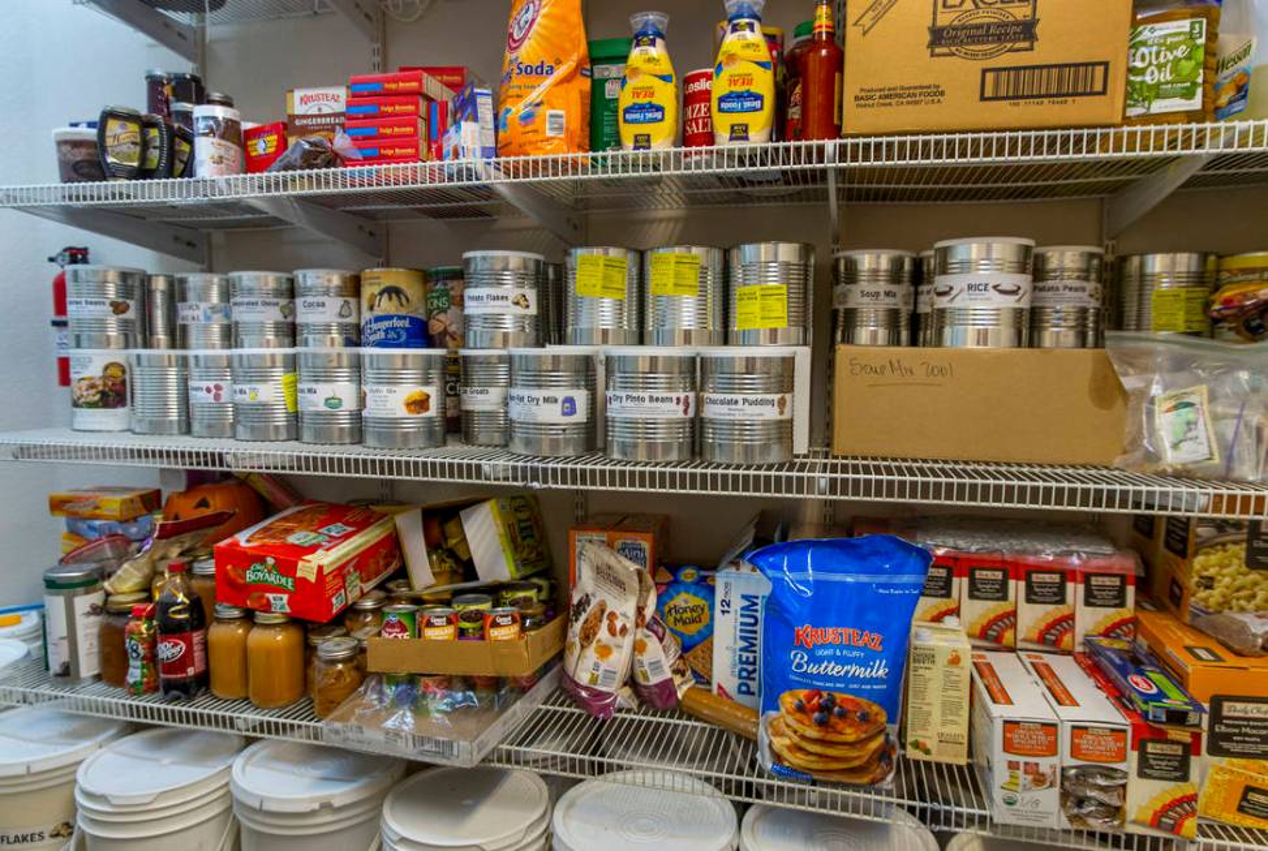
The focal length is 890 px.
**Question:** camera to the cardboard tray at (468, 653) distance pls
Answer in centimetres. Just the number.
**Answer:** 149.1

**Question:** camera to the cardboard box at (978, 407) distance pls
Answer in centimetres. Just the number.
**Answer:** 135.9

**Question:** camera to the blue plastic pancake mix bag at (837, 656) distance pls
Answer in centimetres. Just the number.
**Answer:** 134.8

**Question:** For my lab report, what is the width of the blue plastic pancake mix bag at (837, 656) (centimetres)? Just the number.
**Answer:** 22.0

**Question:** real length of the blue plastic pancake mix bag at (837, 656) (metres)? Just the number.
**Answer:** 0.368

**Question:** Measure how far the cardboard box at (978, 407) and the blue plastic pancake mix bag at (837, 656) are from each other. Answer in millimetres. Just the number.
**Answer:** 438

